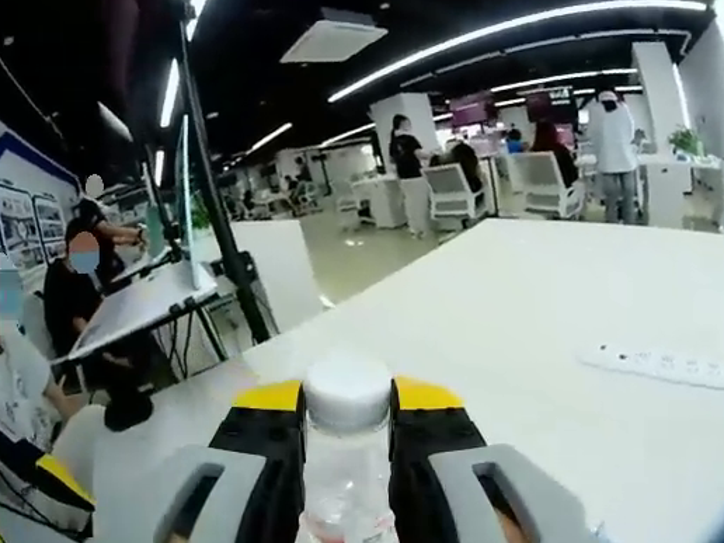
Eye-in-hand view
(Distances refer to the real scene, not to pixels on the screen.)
From the point at (481, 110) to the point at (323, 100) it is 320 cm.
From the point at (438, 156) to the point at (539, 439) it is 267 cm.
From the point at (521, 354) to the point at (334, 97) it is 546 cm.
From the viewpoint of this photo, the point at (481, 110) is 275 cm away.
The depth of the point at (438, 156) is 253 cm.
The depth at the point at (521, 354) is 33 cm.
